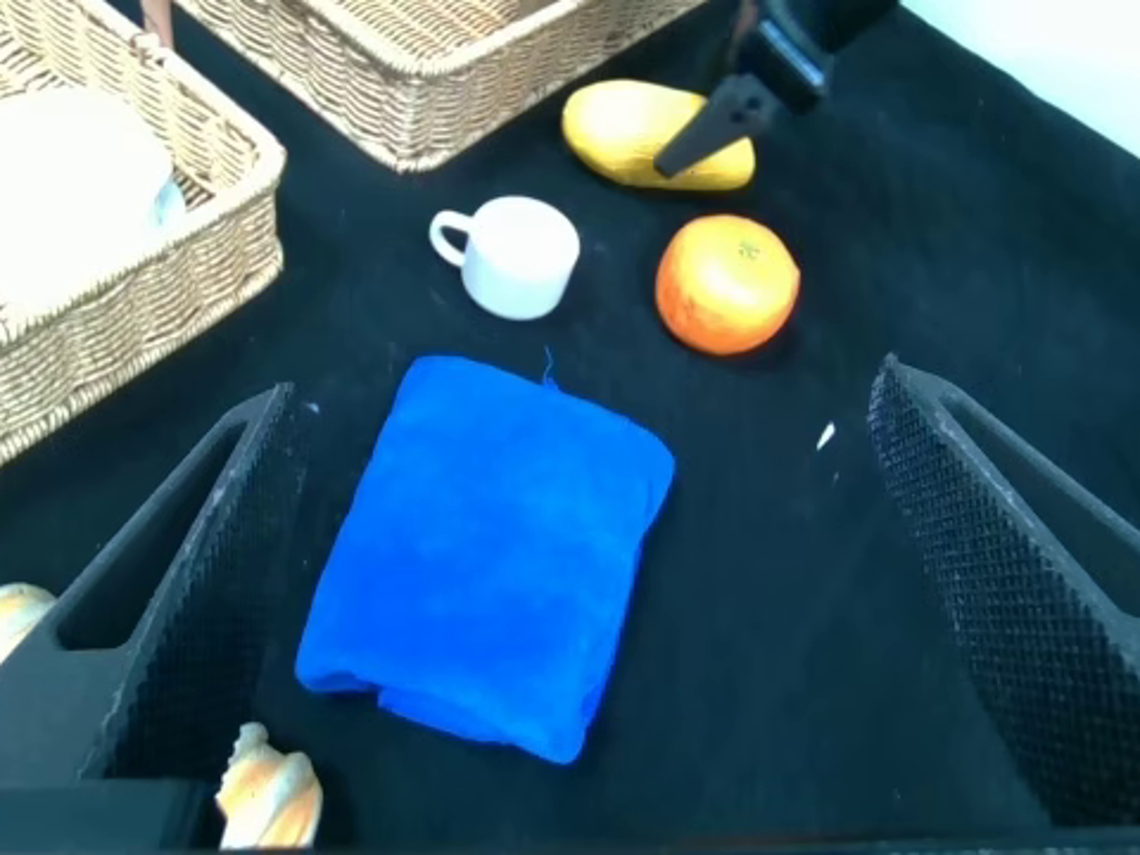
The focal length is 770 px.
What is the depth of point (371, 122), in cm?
42.7
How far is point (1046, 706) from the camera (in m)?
0.085
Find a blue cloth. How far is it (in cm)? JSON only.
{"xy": [478, 573], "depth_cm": 28.8}
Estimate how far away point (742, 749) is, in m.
0.309
